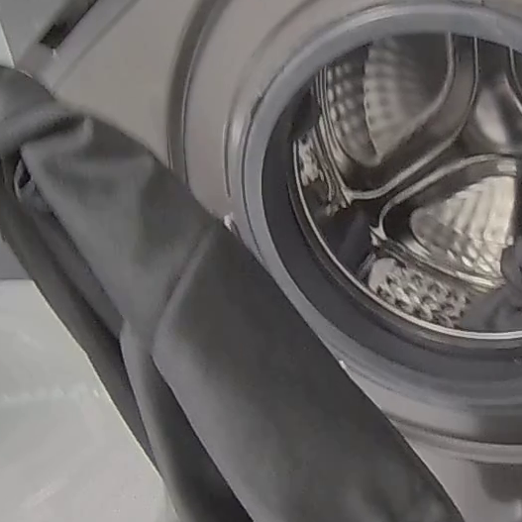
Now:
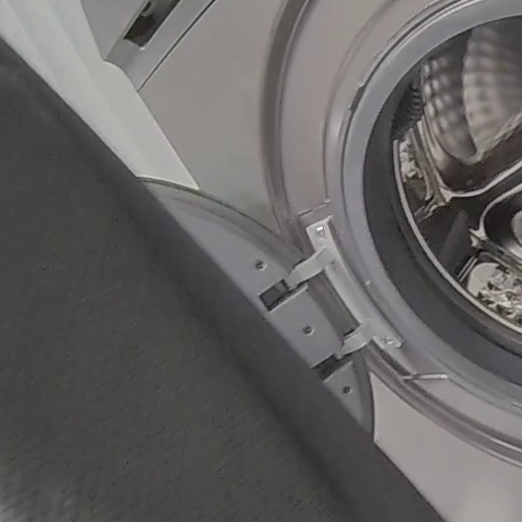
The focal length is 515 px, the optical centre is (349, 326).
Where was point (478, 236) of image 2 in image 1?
[378, 234]
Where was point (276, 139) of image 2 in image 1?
[182, 142]
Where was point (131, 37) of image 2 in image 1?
[44, 41]
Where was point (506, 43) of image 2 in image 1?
[406, 52]
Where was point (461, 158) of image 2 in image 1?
[361, 161]
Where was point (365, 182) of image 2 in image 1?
[265, 185]
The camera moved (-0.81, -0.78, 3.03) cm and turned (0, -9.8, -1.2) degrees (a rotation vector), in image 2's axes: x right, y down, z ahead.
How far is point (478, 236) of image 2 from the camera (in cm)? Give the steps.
Match in image 1: (378, 234)
Lens distortion: small
With the camera's turn undone = (378, 234) rotated by (0, 9.8, 1.2) degrees = (470, 233)
Shift in x = 470 − 478 = -8 px, too small to triangulate
Depth ≈ 70.8 cm
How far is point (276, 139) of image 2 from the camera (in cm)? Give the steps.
Match in image 1: (182, 142)
Lens distortion: too large to triangulate
Depth ≈ 39.4 cm
